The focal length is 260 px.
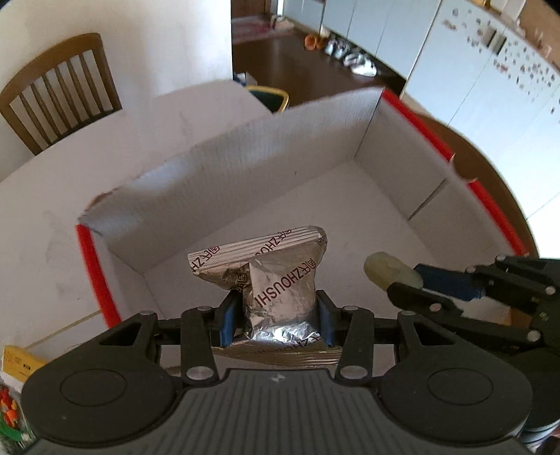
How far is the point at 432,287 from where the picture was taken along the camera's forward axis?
6.26 inches

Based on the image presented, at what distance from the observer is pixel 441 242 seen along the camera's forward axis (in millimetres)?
238

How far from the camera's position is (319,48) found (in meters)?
1.842

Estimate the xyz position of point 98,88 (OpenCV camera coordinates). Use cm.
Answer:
(-65.6, -53.5, 68.1)

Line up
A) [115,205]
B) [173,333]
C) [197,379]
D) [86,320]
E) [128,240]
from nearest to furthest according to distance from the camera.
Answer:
1. [197,379]
2. [173,333]
3. [115,205]
4. [128,240]
5. [86,320]

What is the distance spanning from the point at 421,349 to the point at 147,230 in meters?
0.190

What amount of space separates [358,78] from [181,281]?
6.711ft

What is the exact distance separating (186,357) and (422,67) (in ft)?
6.255

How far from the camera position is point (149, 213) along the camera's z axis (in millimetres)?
172

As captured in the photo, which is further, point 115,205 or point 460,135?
point 460,135

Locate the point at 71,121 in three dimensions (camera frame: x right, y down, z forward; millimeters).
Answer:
(-800, -438, 711)

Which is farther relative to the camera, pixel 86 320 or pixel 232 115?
pixel 232 115

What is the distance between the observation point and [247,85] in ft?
3.624

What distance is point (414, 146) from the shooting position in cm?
21.1

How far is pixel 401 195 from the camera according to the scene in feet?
0.859

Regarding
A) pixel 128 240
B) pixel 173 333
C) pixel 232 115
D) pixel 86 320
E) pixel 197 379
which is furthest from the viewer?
pixel 232 115

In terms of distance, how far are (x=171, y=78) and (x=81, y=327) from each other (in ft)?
3.555

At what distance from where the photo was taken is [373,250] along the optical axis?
0.258 metres

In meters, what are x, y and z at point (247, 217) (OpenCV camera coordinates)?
(-0.029, -0.017, 0.262)

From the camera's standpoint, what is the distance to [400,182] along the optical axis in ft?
0.836

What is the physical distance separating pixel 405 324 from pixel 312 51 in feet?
7.797

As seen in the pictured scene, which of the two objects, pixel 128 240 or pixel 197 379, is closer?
pixel 197 379

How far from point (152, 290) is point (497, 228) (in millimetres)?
314
